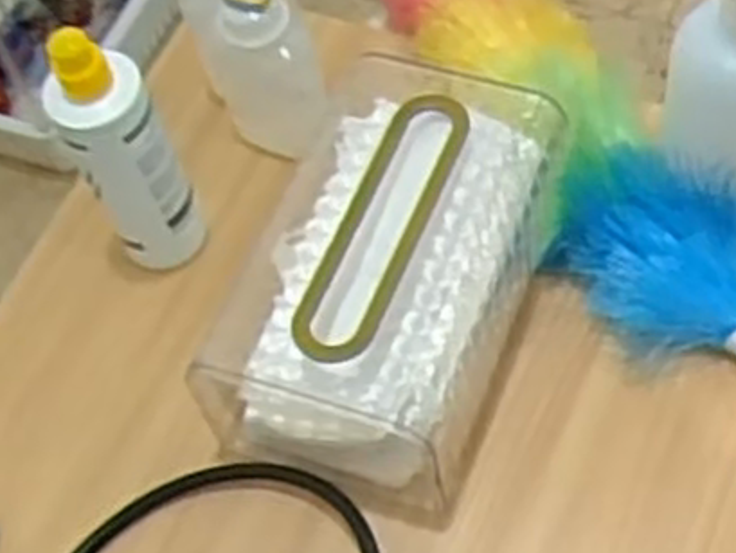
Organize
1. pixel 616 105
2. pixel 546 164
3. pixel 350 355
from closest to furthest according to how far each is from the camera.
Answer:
pixel 350 355 → pixel 546 164 → pixel 616 105

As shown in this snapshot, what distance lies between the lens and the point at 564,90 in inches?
30.65

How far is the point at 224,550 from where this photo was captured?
26.14 inches

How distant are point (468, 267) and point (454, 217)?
2.8cm

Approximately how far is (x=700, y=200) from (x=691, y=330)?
0.227ft

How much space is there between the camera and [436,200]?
2.212 feet

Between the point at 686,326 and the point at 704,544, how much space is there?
0.393 ft

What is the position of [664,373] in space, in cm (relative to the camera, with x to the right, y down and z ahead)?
(16.3, 5.3, 69.3)

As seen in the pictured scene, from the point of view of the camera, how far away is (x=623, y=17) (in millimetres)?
1842

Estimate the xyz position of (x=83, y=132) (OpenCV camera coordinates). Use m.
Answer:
(-0.140, -0.070, 0.664)

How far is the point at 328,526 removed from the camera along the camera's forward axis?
66.3 cm

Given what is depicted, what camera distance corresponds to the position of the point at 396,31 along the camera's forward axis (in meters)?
0.841

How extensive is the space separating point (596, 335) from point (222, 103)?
0.283 metres

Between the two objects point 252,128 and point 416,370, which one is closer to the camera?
point 416,370

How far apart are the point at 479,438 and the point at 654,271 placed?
0.429ft

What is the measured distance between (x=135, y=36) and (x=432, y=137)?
41.01 inches

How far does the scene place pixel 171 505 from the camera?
67.5cm

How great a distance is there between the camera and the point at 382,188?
676mm

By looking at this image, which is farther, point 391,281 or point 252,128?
point 252,128

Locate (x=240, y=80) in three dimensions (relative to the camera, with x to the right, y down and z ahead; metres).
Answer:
(-0.075, -0.116, 0.791)

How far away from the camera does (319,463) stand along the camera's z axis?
0.678 metres

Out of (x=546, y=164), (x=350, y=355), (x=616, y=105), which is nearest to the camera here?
(x=350, y=355)
